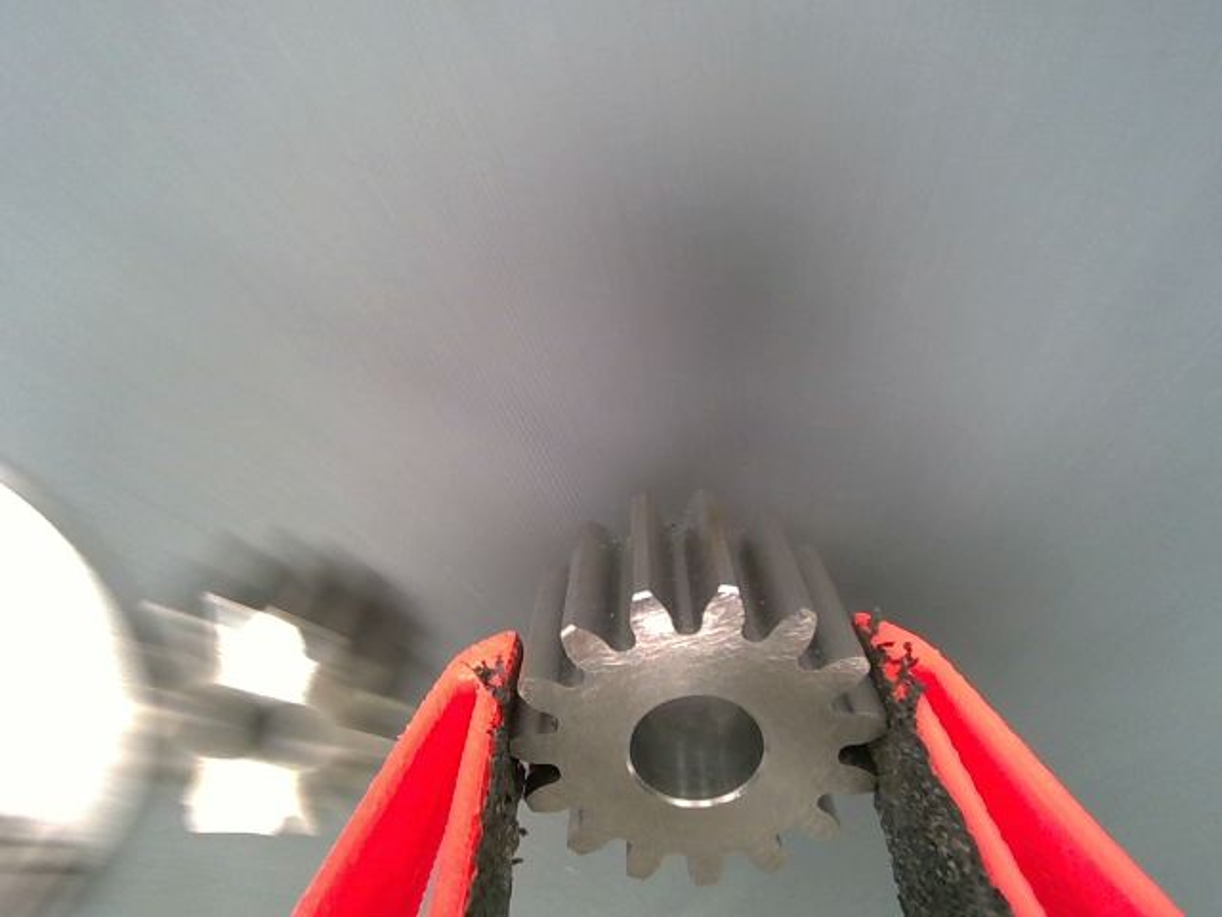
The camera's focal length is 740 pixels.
Measure the width of the gear located at (694, 715) from the image.
[A] 26mm [B] 59mm [C] 39mm
Answer: [C]
